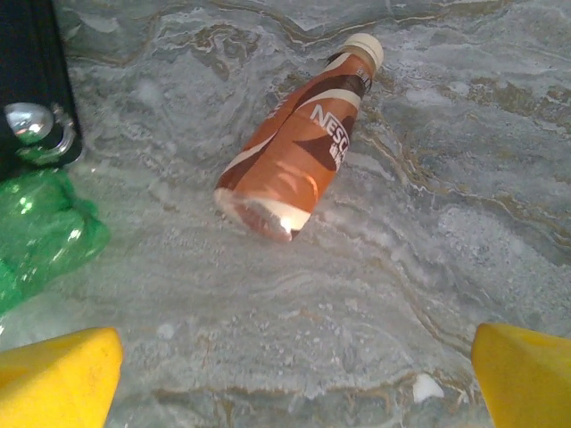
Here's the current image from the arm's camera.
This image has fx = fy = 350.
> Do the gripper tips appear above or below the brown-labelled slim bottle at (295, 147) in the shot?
below
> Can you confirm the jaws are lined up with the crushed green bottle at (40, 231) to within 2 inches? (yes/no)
no
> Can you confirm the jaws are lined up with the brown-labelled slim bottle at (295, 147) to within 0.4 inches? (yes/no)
no
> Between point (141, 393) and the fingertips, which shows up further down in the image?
point (141, 393)
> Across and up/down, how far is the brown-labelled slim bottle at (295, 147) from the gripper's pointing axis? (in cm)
0.1 centimetres to the right / 2.1 centimetres up
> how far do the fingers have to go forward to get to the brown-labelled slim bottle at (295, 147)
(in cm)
12.6 centimetres
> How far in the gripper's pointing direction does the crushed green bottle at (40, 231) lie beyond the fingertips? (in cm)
9.8 centimetres
